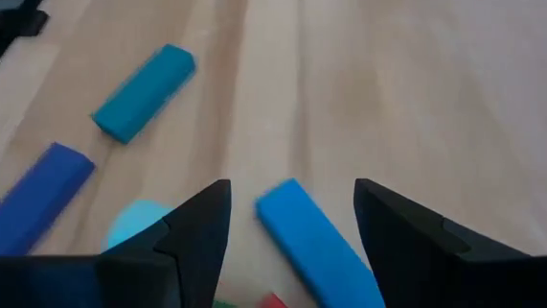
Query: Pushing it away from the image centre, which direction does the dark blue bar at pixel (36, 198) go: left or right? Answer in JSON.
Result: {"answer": "left"}
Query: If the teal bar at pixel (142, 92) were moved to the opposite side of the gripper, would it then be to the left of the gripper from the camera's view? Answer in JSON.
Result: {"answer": "no"}
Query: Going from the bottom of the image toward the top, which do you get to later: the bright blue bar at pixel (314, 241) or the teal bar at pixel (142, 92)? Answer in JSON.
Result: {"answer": "the teal bar"}
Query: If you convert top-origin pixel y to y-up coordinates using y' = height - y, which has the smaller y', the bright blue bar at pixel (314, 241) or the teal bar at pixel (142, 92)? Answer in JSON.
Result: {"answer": "the bright blue bar"}
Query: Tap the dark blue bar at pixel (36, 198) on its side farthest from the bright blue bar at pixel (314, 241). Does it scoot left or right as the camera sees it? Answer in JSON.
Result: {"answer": "right"}
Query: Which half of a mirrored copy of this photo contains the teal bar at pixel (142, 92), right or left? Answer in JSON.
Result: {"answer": "right"}
